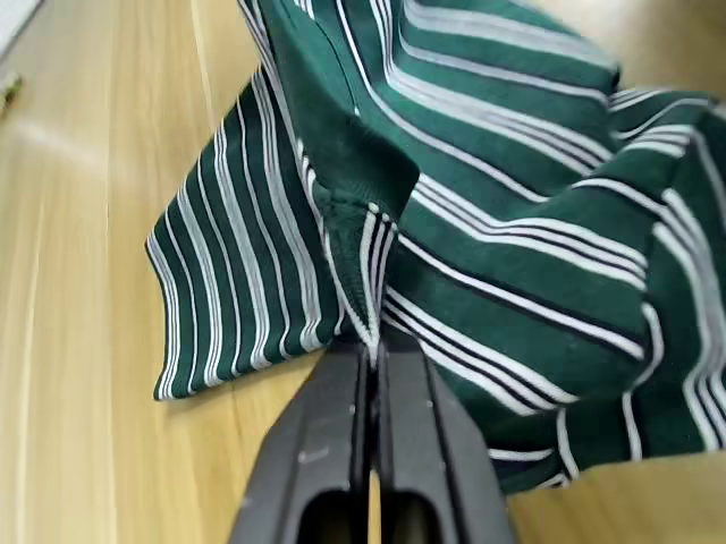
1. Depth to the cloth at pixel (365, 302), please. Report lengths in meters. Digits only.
0.089
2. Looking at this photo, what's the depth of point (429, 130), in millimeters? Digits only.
159
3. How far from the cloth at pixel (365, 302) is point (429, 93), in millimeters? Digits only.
128
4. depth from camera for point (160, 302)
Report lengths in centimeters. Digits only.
23.2
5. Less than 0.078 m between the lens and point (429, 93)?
no
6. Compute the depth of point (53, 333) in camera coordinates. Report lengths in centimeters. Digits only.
28.8
